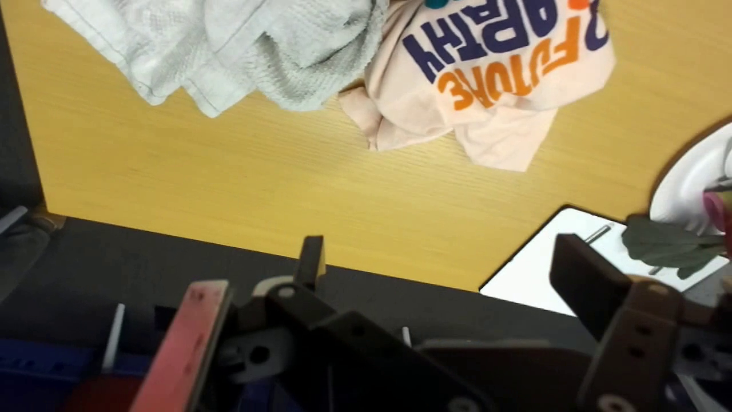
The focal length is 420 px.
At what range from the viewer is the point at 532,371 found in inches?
3.39

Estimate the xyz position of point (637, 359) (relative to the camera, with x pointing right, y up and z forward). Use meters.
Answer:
(0.051, -0.029, 0.079)

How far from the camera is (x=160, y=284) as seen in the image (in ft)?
5.883

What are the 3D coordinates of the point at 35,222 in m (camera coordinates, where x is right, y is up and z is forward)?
(-1.070, -0.049, 1.360)

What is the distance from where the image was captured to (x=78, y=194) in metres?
0.501

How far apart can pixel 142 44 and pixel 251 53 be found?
0.109 meters

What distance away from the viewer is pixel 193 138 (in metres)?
0.452

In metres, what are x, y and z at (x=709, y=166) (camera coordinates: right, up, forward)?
(0.407, 0.048, 0.496)

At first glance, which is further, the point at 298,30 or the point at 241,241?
the point at 241,241

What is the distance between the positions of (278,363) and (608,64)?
0.369m

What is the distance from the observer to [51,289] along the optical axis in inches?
70.88

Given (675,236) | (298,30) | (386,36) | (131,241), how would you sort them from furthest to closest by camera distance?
1. (131,241)
2. (675,236)
3. (386,36)
4. (298,30)

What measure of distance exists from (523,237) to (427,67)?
32.1 cm

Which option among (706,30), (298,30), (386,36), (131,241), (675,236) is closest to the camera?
(298,30)

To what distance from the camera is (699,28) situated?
38.5 cm

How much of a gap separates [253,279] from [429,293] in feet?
2.508

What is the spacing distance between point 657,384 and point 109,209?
1.895 feet

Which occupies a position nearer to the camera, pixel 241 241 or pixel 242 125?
pixel 242 125

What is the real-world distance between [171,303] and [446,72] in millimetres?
1881

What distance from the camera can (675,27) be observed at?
38.4cm

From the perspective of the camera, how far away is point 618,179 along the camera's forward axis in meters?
0.512

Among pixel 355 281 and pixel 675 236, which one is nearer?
pixel 675 236

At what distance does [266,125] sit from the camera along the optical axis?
1.456 ft
